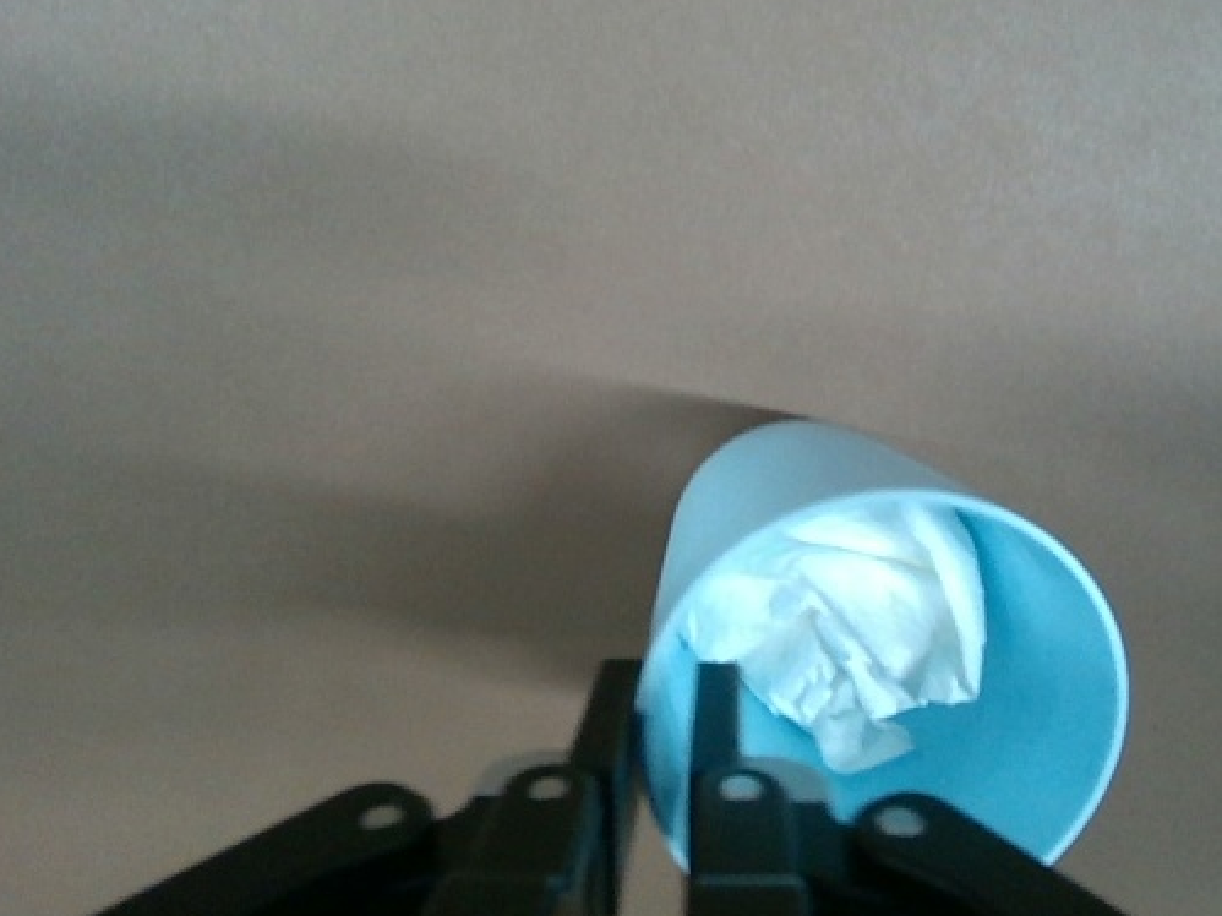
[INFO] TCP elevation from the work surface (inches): 2.4
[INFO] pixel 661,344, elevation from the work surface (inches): 0.0
